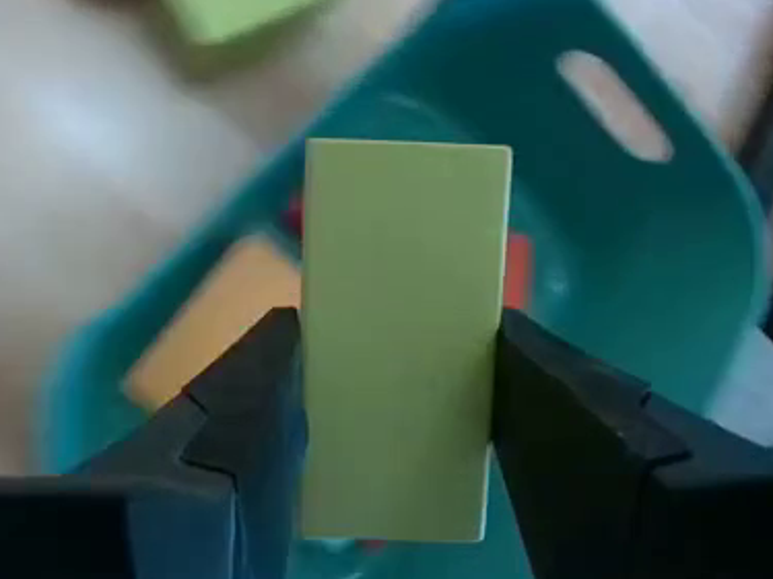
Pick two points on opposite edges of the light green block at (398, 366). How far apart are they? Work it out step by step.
Physical span ≈ 5.8 cm
Edges: (390, 541), (409, 140)
Span in pixels = √((409 − 390)² + (541 − 140)²) = 401 px
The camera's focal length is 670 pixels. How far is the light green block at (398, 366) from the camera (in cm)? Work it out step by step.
Distance = focal length × physical span ÷ span in pixels = 670 × 5.8 ÷ 401 = 9.7 cm
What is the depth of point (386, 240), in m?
0.094
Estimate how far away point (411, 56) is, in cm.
23.6
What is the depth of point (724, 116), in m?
0.345
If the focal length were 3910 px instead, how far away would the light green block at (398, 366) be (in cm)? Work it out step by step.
Distance = focal length × physical span ÷ span in pixels = 3910 × 5.8 ÷ 401 = 56.6 cm
